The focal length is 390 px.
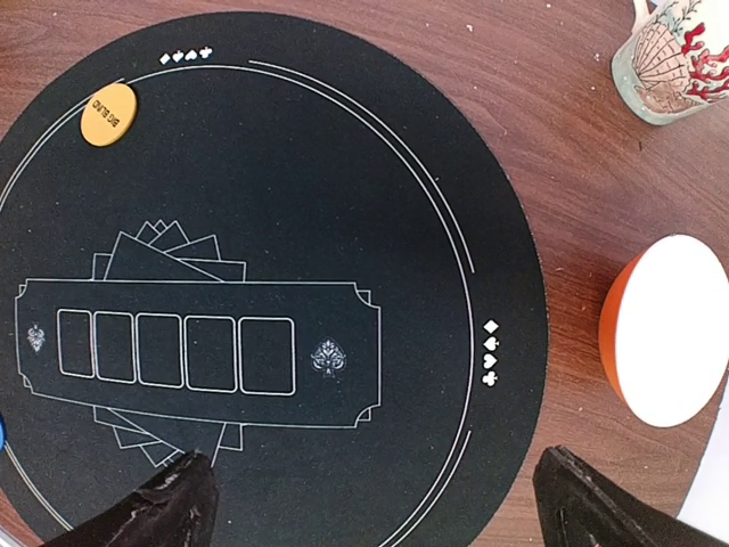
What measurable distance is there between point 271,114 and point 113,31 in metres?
0.175

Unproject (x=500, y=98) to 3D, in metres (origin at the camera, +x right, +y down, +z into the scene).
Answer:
(0.089, -0.117, 0.237)

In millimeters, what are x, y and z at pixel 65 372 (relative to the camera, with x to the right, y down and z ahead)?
(-213, 71, 207)

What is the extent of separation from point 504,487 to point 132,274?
0.913 ft

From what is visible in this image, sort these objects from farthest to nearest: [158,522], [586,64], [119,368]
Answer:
[586,64]
[119,368]
[158,522]

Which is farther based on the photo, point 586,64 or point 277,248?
point 586,64

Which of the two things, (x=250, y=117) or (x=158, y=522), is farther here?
(x=250, y=117)

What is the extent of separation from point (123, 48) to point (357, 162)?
0.211m

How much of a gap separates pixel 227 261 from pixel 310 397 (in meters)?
0.093

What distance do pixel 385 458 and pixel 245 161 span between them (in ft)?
0.657

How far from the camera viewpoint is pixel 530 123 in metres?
0.237

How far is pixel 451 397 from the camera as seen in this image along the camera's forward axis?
0.221 m

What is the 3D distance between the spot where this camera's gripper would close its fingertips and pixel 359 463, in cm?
13.9

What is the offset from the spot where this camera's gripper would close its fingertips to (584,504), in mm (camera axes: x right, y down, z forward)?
(46, -3, -26)

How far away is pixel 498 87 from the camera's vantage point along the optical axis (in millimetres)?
237

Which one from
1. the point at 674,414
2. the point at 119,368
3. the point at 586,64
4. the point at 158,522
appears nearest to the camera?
the point at 158,522

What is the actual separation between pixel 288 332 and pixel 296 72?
16.5 centimetres

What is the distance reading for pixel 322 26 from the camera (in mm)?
231

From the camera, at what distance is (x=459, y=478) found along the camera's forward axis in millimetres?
218

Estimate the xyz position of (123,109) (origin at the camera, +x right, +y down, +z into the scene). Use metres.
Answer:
(-0.172, -0.112, 0.217)

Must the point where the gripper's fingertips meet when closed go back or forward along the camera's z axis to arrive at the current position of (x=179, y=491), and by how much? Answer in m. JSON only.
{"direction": "back", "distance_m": 0.019}

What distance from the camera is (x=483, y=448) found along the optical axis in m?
0.220

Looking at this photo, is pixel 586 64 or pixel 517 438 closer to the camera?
pixel 517 438

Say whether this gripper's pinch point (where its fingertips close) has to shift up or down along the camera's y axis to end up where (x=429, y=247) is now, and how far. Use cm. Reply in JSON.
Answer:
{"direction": "up", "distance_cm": 6.8}

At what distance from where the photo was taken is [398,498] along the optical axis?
215 mm

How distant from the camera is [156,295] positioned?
0.214m

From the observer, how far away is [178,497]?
7.3 centimetres
